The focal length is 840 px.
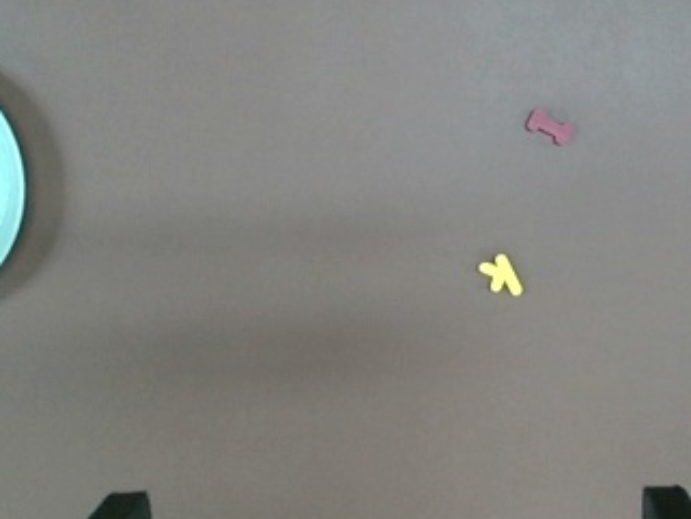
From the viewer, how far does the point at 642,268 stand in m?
0.575

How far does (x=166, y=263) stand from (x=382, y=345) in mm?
164

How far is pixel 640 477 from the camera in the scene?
603 millimetres

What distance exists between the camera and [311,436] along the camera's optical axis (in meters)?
0.629

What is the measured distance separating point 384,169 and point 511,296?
12.8 centimetres

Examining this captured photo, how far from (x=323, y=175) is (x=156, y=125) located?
12.2cm

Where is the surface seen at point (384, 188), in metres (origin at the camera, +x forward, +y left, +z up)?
(0.587, -0.028, 0.050)

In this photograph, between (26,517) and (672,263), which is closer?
(672,263)

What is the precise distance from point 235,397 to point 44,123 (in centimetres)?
23.6

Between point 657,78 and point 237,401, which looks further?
point 237,401

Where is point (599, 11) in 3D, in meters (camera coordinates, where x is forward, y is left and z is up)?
(0.545, -0.174, 0.170)

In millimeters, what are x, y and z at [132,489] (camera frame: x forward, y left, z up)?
(648, 153, -167)

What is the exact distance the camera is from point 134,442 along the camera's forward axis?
64.6 centimetres

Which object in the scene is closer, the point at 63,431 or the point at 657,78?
the point at 657,78

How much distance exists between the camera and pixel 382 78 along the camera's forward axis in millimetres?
572

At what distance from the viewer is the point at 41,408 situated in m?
0.648

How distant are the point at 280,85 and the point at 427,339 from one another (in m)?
0.208

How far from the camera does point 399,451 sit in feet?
2.046

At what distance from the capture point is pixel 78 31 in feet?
1.943

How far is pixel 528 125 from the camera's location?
1.848ft

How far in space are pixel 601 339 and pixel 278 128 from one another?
0.901 ft
